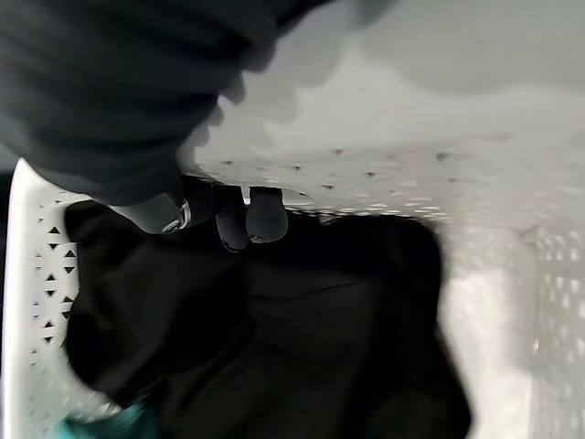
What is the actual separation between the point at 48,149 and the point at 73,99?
14mm

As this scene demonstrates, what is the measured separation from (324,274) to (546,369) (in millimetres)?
119

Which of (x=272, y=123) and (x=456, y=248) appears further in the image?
(x=456, y=248)

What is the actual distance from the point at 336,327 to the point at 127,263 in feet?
0.434

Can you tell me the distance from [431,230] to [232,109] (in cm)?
16.6

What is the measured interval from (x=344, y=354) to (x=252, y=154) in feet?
0.486

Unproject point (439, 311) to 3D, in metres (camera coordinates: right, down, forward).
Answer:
(0.105, 0.051, 0.189)

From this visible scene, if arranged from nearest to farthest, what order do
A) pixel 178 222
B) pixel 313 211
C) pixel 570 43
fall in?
1. pixel 570 43
2. pixel 178 222
3. pixel 313 211

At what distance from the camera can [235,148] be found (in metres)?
0.077

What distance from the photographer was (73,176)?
0.063m

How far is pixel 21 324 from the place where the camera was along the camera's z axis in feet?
0.531

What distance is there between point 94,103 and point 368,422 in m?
0.196

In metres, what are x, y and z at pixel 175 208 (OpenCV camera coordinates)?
(-0.035, -0.008, 0.099)

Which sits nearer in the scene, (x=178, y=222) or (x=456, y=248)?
(x=178, y=222)

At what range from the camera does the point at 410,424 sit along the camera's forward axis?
0.547 ft

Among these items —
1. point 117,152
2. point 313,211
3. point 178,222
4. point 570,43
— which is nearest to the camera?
point 570,43

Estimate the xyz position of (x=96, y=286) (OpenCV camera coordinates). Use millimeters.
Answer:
(-109, 33, 174)

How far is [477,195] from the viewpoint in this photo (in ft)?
0.324

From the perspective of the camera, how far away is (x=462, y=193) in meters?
0.099

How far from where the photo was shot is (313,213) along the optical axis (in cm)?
17.4

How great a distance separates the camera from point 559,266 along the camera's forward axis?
13.1cm

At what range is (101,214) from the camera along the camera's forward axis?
176 mm

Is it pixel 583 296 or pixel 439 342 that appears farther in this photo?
pixel 439 342
